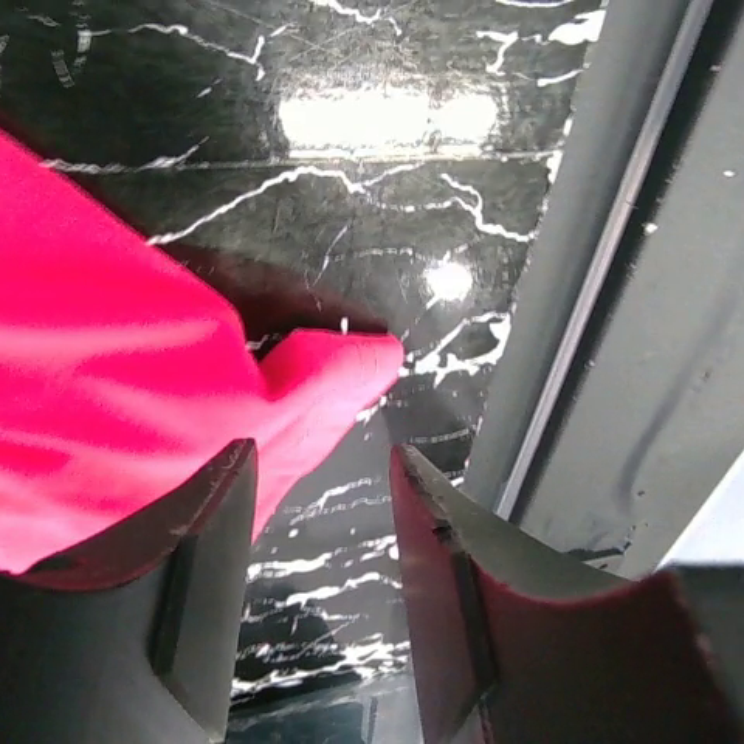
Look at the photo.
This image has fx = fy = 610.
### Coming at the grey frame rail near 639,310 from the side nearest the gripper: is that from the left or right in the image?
left

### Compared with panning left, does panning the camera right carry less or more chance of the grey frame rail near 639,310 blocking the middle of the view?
more

